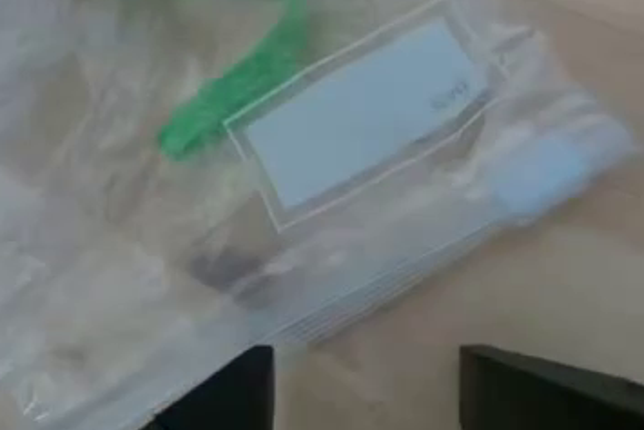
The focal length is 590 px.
From the fingertips, how far forward (along the gripper axis) is the bag at (191, 144)? I need it in centimetres. 3.6
What is the two-direction offset between the gripper axis and the bag at (191, 144)? I need it in centimetres. Positive means right and down. [-3.7, -3.5]
